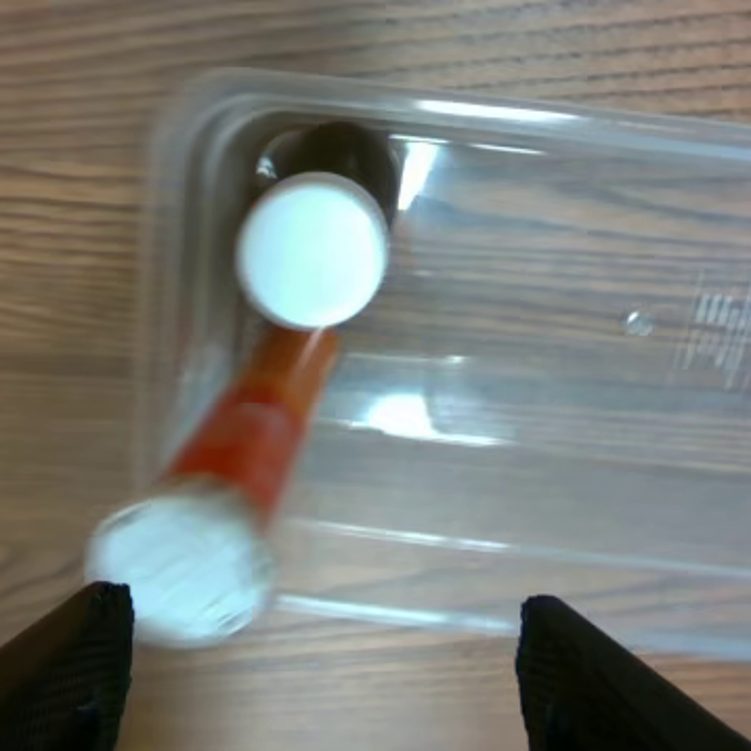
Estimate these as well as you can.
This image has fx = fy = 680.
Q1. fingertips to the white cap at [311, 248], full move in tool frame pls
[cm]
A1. Approximately 0.1 centimetres to the left, 3.7 centimetres up and 5.9 centimetres forward.

